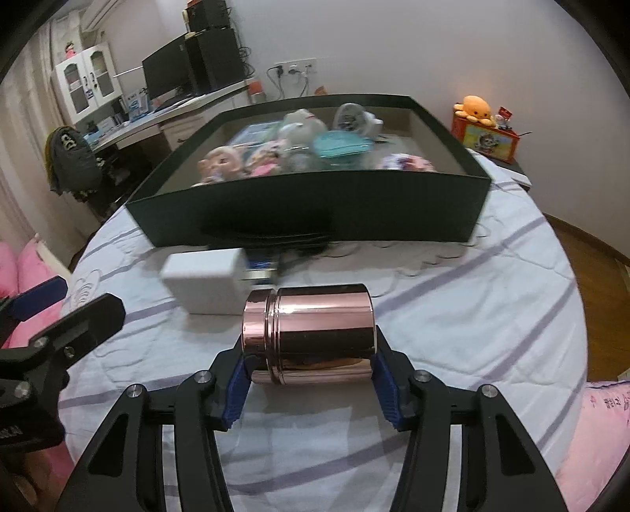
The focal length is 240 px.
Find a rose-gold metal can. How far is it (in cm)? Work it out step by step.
Position in the image: (309, 334)
Edge pixels: (241, 338), (375, 332)
Size in the image = √((375 - 241)² + (338 - 332)²) = 134 px
True size ≈ 5.3 cm
Distance = focal length · true size / size in the image = 240 · 5.3 / 134 = 9.5 cm
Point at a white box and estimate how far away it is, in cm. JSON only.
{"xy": [208, 283], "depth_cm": 12.4}
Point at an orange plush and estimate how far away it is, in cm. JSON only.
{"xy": [473, 109], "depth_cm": 71.4}
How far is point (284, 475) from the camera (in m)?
0.083
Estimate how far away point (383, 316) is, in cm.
13.0
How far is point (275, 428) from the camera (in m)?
0.099
